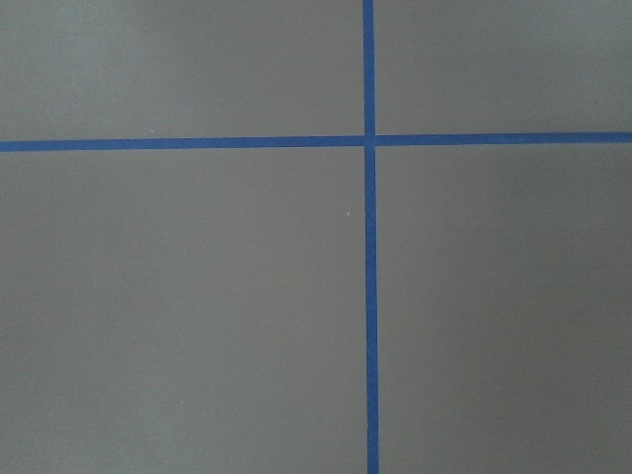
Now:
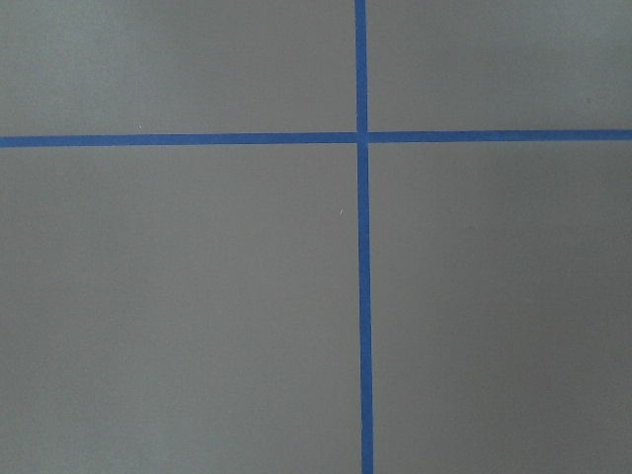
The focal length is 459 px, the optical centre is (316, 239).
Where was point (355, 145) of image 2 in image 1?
[362, 148]
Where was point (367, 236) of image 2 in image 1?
[374, 238]
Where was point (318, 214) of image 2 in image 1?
[325, 217]
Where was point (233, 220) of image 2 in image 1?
[242, 223]
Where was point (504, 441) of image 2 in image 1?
[510, 444]
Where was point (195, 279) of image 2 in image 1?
[204, 281]
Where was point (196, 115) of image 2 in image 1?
[205, 119]
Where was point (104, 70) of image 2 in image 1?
[116, 76]
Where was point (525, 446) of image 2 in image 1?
[532, 449]
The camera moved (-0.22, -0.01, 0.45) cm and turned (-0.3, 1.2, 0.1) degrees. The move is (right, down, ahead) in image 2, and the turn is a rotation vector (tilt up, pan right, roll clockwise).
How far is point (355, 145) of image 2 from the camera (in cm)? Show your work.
Same point in image 1: (362, 148)
Lens distortion: small
Without the rotation = (362, 148) rotated by (0.3, -1.2, -0.1) degrees = (352, 146)
Parallax in x = 352 - 355 = -3 px, too small to triangulate
Estimated depth: about 41.4 cm
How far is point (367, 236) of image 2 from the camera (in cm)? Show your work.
Same point in image 1: (374, 238)
Lens distortion: small
Without the rotation = (374, 238) rotated by (0.3, -1.2, -0.1) degrees = (364, 236)
Parallax in x = 364 - 367 = -3 px, too small to triangulate
Estimated depth: about 40.8 cm
